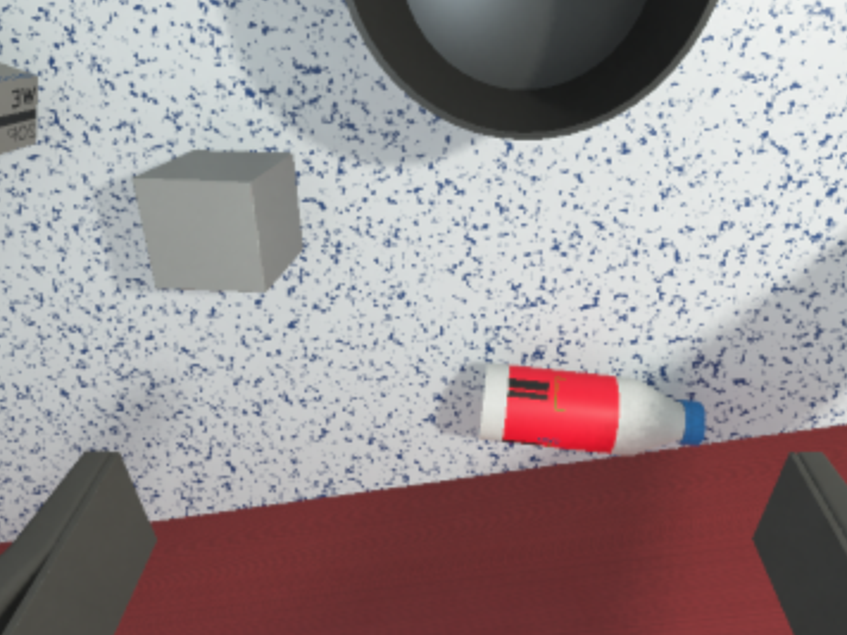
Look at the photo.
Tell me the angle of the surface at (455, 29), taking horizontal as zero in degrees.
0

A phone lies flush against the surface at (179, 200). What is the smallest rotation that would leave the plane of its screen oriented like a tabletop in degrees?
0

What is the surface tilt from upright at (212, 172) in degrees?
2

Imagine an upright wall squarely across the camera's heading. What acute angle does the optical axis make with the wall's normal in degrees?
61

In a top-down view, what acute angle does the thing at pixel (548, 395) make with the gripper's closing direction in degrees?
4

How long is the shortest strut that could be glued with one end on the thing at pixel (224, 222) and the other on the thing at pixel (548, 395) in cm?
14.5

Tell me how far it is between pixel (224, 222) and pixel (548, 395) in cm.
22.3

